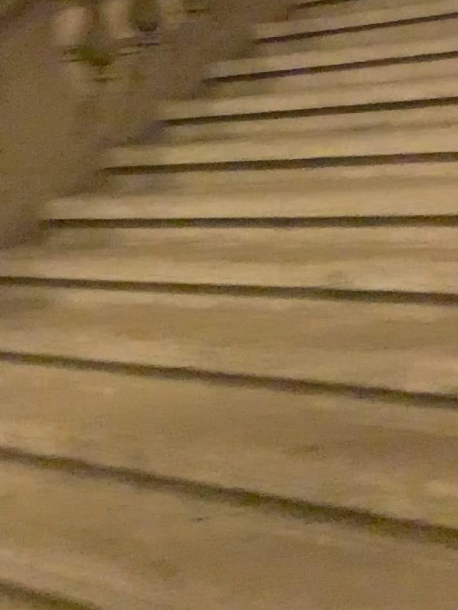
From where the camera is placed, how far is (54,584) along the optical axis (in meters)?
2.35

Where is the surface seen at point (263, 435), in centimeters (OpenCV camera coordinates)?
(8, 29, 263)

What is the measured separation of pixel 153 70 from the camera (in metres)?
4.71

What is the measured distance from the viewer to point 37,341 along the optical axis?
328cm

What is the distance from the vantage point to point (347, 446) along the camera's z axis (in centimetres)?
250

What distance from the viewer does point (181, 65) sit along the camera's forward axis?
4701mm

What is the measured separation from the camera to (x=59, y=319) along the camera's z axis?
337 centimetres

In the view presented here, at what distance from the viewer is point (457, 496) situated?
7.32 feet

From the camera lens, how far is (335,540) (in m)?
2.29

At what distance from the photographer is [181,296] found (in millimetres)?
3278
